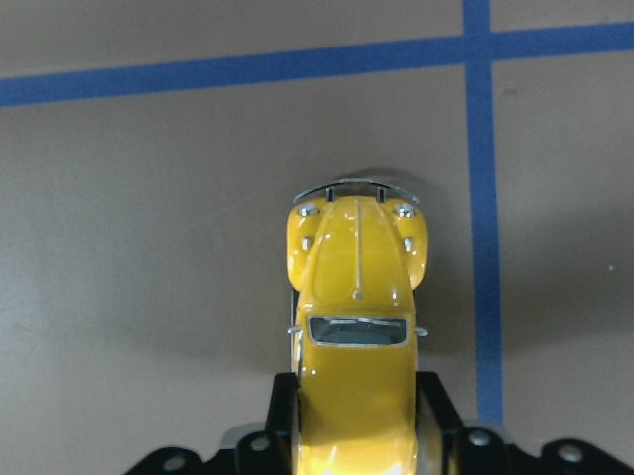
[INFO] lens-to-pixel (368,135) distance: 171 mm
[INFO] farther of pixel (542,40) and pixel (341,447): pixel (542,40)
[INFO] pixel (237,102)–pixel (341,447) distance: 122 mm
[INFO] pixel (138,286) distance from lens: 180 mm
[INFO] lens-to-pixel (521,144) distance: 172 mm
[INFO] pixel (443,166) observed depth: 173 mm
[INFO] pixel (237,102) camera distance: 170 mm
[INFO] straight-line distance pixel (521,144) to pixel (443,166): 30 mm
